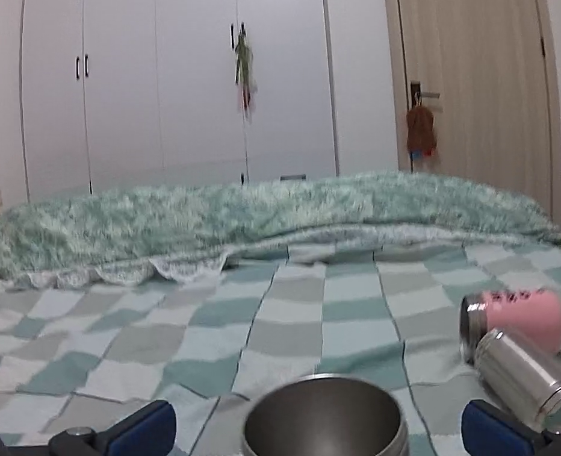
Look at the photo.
| more distant: the surface at x=383, y=210 or the surface at x=221, y=35 | the surface at x=221, y=35 |
| the steel cup at x=532, y=379 distance from viewpoint | 0.306 meters |
| pink cup pixel | x=517, y=315 |
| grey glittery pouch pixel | can't see any grey glittery pouch |
